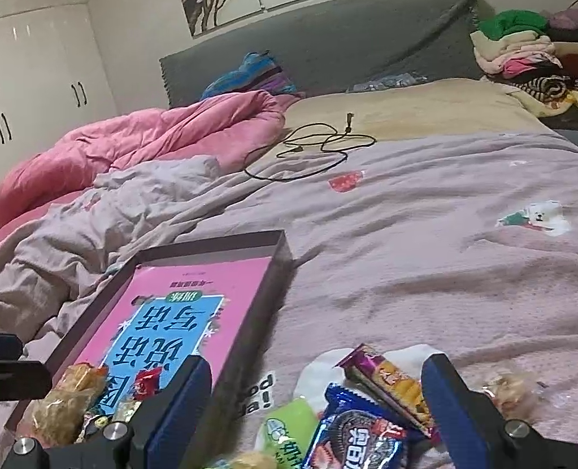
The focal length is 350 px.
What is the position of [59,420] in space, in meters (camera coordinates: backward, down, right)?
(-0.192, 0.134, -0.180)

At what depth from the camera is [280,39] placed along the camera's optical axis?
6.447 ft

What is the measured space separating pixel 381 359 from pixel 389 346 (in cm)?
2.5

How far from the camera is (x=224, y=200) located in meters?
0.587

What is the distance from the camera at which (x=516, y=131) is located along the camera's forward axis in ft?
2.056

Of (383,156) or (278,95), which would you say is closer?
(383,156)

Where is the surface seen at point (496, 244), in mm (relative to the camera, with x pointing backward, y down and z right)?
(-282, 6, 192)

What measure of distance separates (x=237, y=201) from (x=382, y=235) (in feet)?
1.014

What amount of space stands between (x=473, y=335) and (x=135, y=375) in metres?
0.287

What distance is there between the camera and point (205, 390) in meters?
0.106

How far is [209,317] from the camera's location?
325 millimetres

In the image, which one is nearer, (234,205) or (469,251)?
(469,251)

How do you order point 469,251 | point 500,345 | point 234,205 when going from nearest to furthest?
point 500,345 < point 469,251 < point 234,205

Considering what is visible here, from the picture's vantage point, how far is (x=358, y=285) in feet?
0.961

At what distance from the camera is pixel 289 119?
54.39 inches

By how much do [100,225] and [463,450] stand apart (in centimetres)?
59.5

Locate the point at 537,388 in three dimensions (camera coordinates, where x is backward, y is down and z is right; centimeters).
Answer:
(-16.2, 9.5, 15.7)

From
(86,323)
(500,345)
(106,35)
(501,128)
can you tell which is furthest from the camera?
(106,35)

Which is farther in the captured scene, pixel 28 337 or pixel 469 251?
pixel 28 337

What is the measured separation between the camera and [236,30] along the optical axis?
6.707 feet

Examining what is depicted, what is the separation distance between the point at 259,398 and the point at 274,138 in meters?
0.881

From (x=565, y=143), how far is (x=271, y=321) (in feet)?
2.168

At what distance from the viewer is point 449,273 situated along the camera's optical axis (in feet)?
0.830
